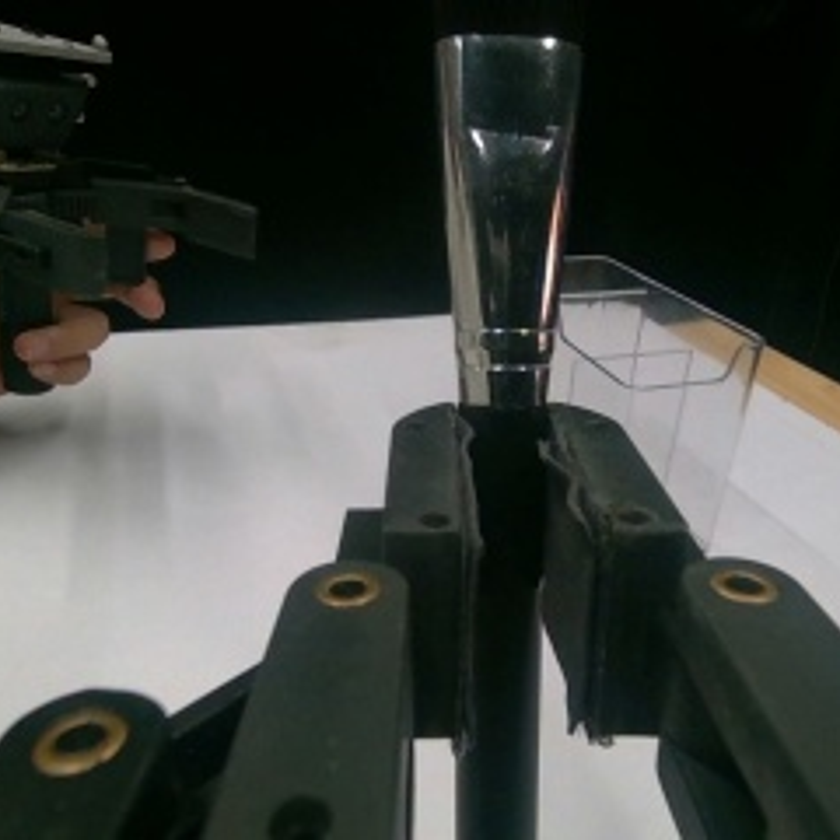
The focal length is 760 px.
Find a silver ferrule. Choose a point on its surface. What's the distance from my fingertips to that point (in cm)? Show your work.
Where the fingertips would meet: at (496, 464), depth ≈ 11.2 cm
Silver ferrule: at (505, 75), depth ≈ 7.9 cm
Forward = object depth - fingertip depth = 7.9 - 11.2 = -3.3 cm
Right of the fingertips ≈ -0.2 cm
Down from the fingertips ≈ -4.2 cm
Total distance = sqrt(forward^2 + right^2 + down^2) = sqrt((-3.3)^2 + (-0.2)^2 + (-4.2)^2) = 5.3 cm
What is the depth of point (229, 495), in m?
0.356
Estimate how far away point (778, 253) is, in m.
1.413
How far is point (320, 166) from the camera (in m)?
0.785
